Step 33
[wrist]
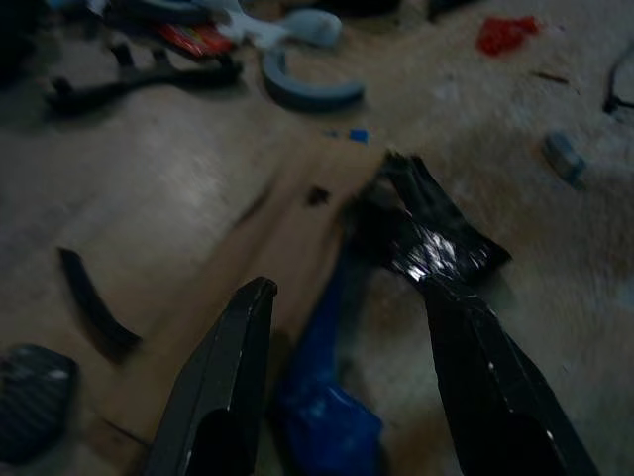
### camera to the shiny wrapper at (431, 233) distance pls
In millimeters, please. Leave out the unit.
173

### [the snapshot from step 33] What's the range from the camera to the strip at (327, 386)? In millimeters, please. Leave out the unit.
124

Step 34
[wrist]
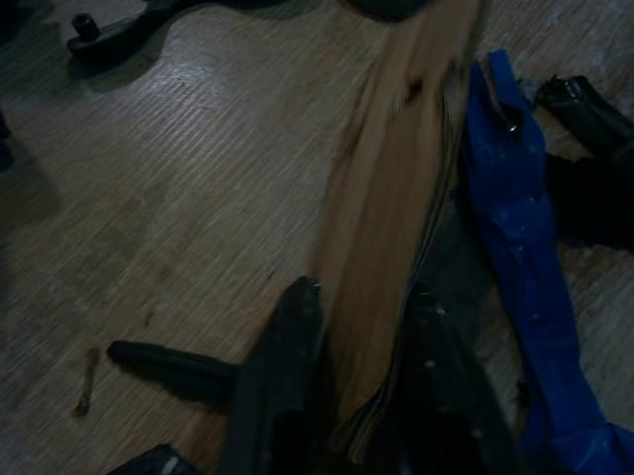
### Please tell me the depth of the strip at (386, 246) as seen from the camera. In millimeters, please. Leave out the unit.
87

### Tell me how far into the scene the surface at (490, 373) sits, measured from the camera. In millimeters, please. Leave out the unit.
108

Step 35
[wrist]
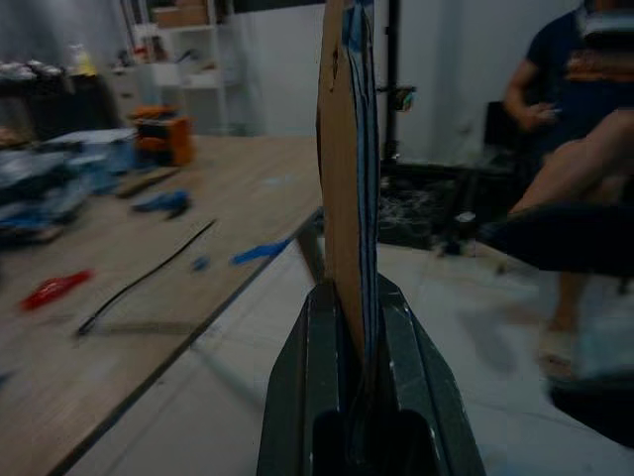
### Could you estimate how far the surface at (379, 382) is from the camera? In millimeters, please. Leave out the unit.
72

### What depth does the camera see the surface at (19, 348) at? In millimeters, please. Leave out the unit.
341

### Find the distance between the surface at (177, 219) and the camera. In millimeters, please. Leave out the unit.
533

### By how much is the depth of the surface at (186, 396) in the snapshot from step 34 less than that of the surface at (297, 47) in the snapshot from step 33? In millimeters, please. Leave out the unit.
162

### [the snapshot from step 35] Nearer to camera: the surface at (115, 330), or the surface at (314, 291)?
surface at (314, 291)

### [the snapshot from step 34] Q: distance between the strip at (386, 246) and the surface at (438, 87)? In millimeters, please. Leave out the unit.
42

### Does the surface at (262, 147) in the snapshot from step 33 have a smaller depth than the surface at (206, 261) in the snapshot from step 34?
no

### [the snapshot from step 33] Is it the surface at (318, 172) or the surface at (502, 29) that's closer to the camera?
surface at (318, 172)

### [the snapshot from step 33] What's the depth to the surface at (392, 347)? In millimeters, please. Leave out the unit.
152

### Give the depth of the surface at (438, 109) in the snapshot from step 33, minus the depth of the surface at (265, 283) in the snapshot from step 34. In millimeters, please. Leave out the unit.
121

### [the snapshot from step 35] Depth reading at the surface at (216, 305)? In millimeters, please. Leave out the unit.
373

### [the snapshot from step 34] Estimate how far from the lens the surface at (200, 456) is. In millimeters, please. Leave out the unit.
101

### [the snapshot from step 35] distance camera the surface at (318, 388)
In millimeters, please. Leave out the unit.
64

